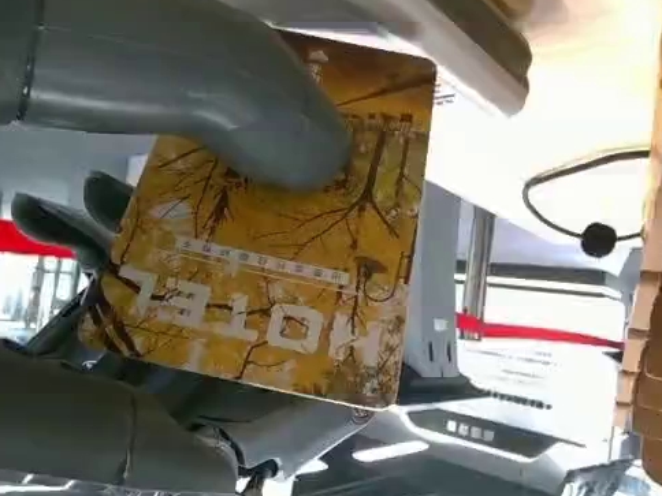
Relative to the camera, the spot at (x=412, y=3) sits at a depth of 142 millimeters.
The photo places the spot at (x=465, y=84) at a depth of 166 millimeters.
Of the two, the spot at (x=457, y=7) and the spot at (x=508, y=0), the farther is the spot at (x=508, y=0).
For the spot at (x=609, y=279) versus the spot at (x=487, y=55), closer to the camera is the spot at (x=487, y=55).
